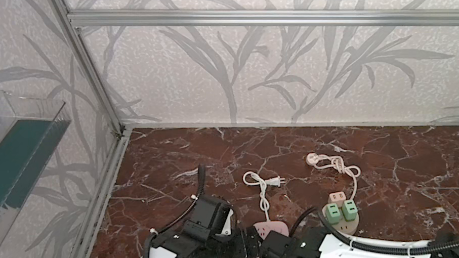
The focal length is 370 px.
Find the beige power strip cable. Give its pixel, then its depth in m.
(318, 160), 1.126 m
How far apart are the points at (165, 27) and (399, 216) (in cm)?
82.1
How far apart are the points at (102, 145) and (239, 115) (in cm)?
45.2
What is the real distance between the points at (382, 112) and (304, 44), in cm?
37.7
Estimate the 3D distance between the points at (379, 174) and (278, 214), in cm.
33.5
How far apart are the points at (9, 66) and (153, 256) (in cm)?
56.2
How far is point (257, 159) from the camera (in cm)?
115.6
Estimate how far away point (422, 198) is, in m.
1.07
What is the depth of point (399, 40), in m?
1.05
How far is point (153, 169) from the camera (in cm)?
112.8
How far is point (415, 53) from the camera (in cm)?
107.6
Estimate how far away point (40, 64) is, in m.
0.89
